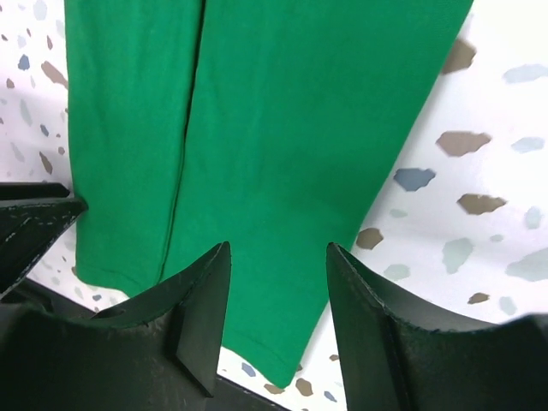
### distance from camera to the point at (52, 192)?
roughly 27.3 centimeters

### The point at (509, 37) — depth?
roughly 12.8 centimeters

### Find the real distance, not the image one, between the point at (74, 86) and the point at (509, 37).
roughly 24.9 centimeters

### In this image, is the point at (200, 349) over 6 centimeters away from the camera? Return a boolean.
true

